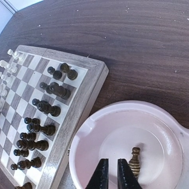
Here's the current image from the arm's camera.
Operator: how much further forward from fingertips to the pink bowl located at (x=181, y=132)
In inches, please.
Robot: 1.3 inches
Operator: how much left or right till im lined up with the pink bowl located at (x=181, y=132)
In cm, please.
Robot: Right 7.1 centimeters
